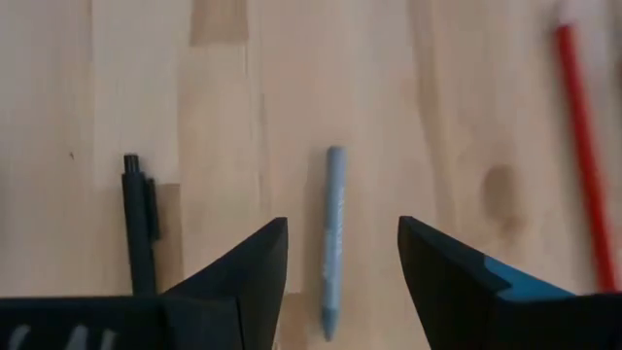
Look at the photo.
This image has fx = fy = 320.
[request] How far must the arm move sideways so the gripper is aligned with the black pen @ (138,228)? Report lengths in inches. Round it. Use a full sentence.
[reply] I need to move sideways to line up with the black pen @ (138,228), and the move is 4 in left.
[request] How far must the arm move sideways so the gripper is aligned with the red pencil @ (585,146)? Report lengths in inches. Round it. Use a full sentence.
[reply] I need to move sideways to line up with the red pencil @ (585,146), and the move is 4 in right.
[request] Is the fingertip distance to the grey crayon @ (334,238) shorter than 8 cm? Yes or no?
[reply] yes
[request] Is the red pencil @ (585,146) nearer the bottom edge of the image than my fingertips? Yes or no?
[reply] No.
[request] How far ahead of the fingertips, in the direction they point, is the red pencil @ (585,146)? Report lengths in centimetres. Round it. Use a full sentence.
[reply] The remaining forward travel before the fingers are even with the red pencil @ (585,146) is 4 cm.
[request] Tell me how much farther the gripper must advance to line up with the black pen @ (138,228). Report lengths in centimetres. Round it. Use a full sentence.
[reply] Looking down the gripper's axis, the fingertips are behind the black pen @ (138,228) by 3 cm.
